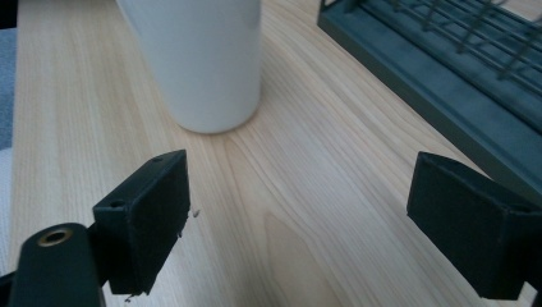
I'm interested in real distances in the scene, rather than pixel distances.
pixel (381, 60) → pixel (138, 69) length:
7.5in.
pixel (381, 60) distance from viewpoint:
8.3in.
depth to pixel (382, 73):
8.4in.
deeper of pixel (138, 69) and pixel (230, 184):
Pixel (138, 69).
range to pixel (146, 131):
7.3in.
pixel (281, 109) distance from lens:
7.8in.
